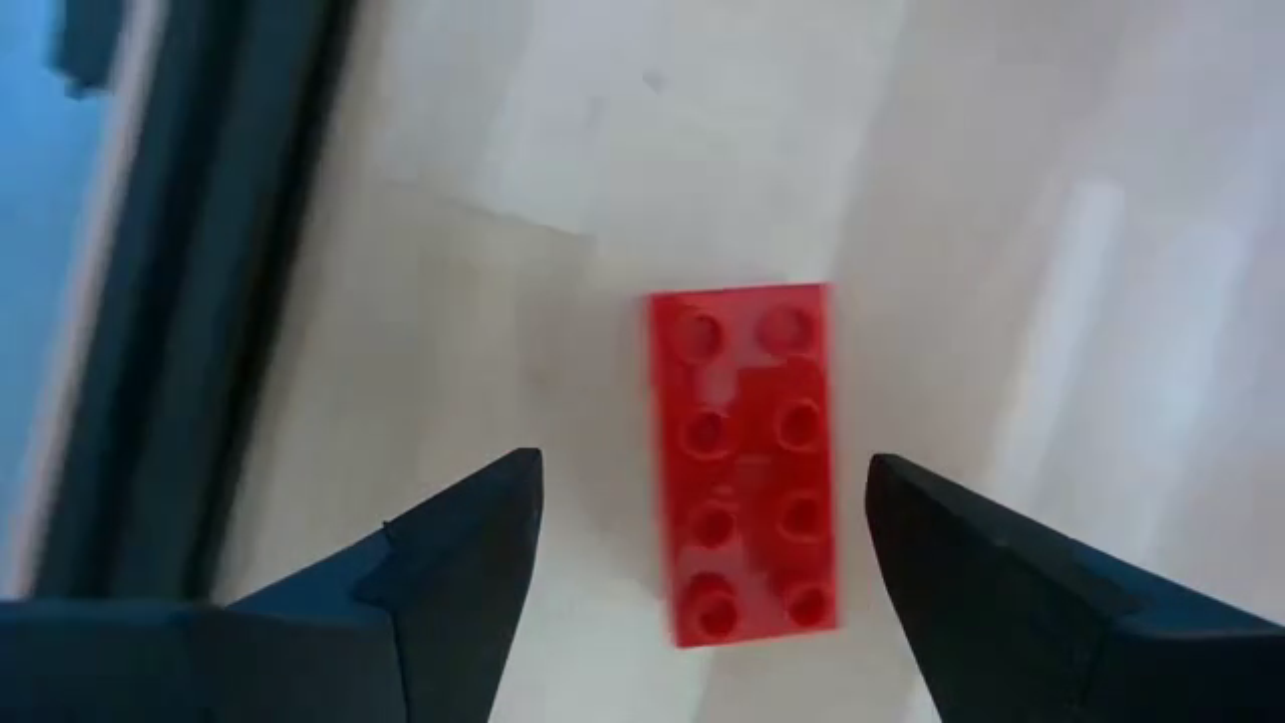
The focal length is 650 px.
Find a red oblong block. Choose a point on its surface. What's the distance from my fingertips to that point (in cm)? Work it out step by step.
Where the fingertips would meet: pixel (708, 482), depth ≈ 11.0 cm
Red oblong block: pixel (743, 462), depth ≈ 11.5 cm
Ahead = object depth − fingertip depth = 11.5 − 11.0 = 0.5 cm
Right of the fingertips ≈ 0.7 cm
Down from the fingertips ≈ -0.2 cm
Total distance = √(ahead² + right² + down²) = √(0.5² + 0.7² + (-0.2)²) = 0.9 cm
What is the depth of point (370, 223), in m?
0.122
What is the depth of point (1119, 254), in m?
0.137
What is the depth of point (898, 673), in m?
0.140
